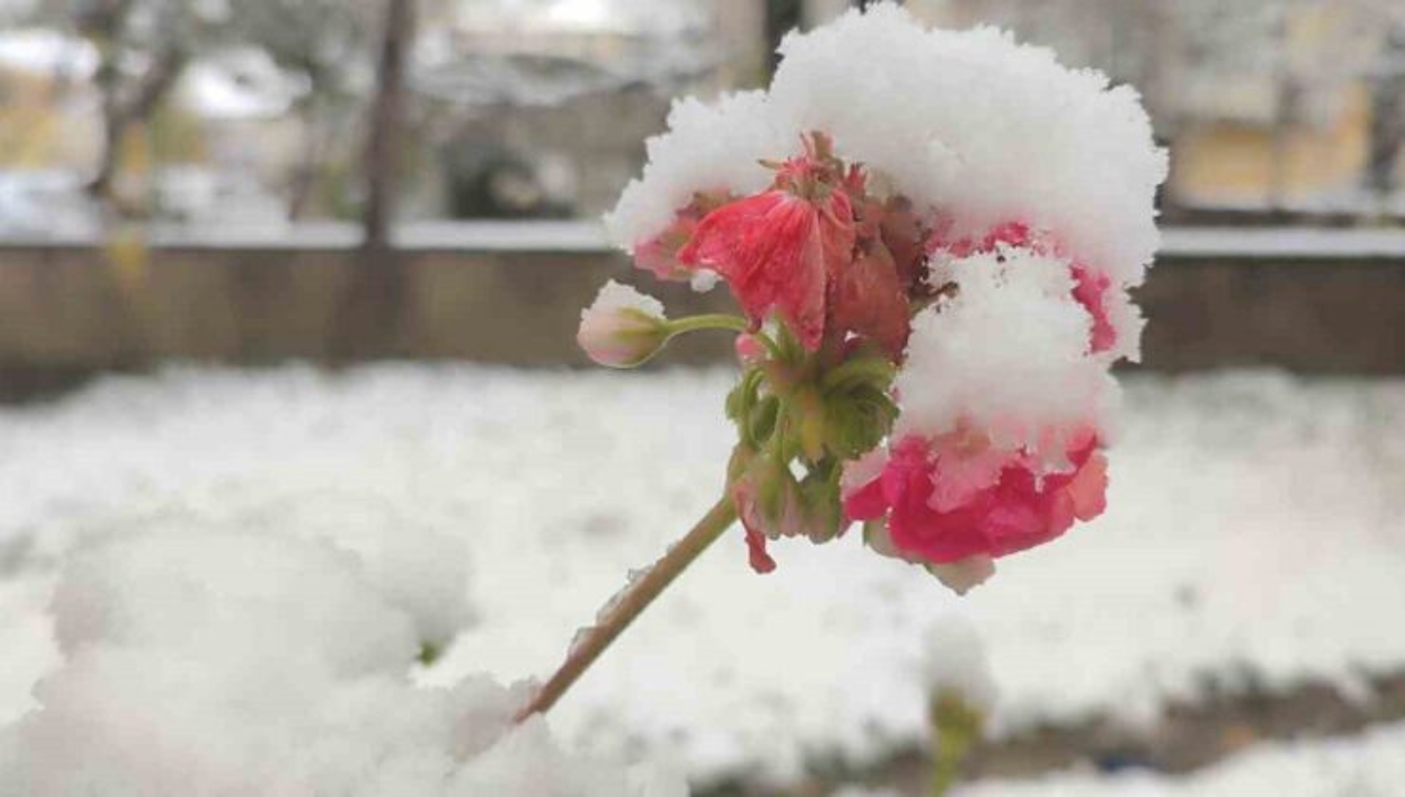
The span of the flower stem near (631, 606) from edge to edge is 0.4 centimeters.
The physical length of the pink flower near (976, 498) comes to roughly 3.5 centimeters.
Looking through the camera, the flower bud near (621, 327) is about 32.8 centimeters away.
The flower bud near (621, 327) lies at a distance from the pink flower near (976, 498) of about 6.9 centimeters.
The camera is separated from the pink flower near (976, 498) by 28.6 centimeters.
